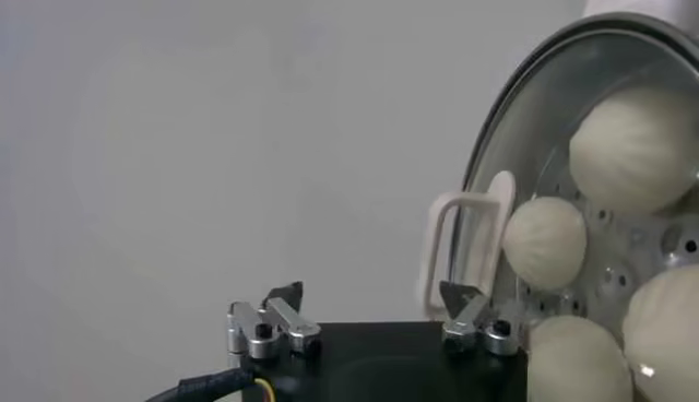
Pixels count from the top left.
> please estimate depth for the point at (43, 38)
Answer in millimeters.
515 mm
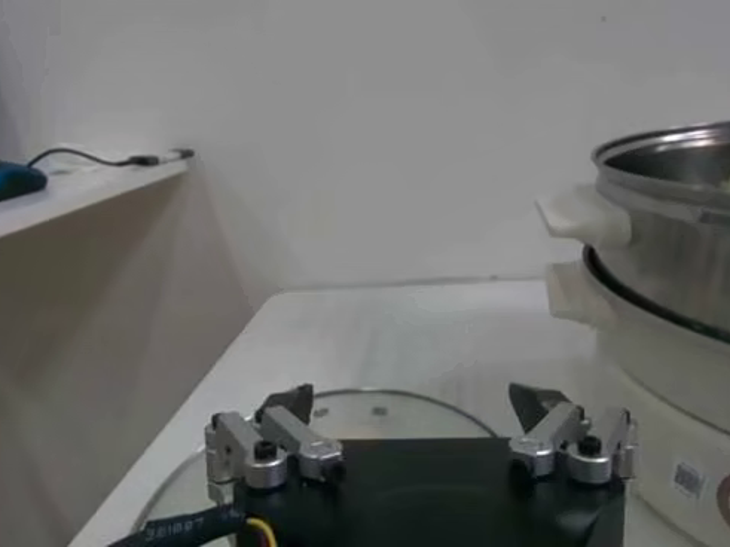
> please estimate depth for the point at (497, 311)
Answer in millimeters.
603 mm
